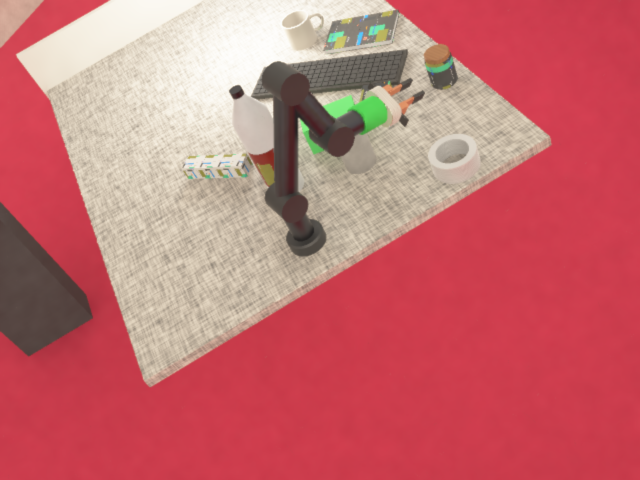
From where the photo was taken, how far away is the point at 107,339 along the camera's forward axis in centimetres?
275.7

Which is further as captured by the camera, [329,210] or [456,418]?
[456,418]

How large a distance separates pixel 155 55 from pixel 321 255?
1165 millimetres

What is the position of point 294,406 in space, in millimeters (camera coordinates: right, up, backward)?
(-73, -478, -2319)

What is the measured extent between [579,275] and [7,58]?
3.448 m

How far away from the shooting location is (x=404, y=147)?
1.913 meters

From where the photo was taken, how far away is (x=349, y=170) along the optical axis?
1914 millimetres

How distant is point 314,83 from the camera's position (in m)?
2.174

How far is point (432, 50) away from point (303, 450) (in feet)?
3.660

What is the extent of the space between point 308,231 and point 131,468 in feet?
3.488

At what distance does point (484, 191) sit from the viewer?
2.600m

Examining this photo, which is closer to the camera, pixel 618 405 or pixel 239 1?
pixel 618 405

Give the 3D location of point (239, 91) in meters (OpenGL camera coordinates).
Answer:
(-0.174, 0.320, -1.741)

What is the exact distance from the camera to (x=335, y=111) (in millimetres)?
1966

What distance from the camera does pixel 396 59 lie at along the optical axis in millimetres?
2118

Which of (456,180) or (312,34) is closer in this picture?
(456,180)

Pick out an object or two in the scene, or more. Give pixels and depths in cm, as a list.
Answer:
- book [361,32]: 225.8 cm
- keyboard [346,72]: 215.6 cm

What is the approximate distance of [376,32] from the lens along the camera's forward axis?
2233 millimetres
